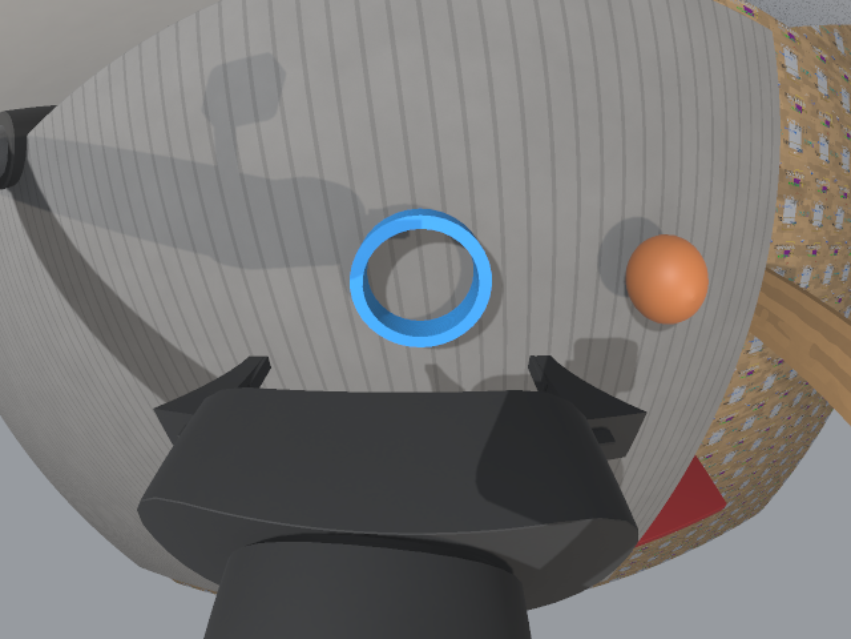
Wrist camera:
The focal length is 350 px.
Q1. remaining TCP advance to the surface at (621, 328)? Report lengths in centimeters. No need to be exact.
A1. 13

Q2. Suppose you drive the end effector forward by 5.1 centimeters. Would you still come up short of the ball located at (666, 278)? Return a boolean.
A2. true

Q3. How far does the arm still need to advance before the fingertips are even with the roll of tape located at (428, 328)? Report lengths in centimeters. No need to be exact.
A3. 12

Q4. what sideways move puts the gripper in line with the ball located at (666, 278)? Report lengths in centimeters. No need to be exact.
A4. right 17

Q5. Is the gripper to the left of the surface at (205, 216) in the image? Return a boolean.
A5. false

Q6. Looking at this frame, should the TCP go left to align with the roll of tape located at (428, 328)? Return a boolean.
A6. false

